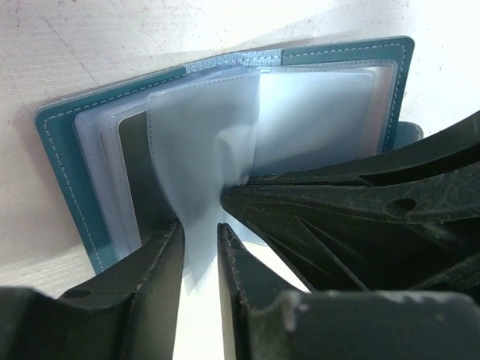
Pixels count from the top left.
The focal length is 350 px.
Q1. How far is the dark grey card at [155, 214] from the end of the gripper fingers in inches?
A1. Roughly 0.8 inches.

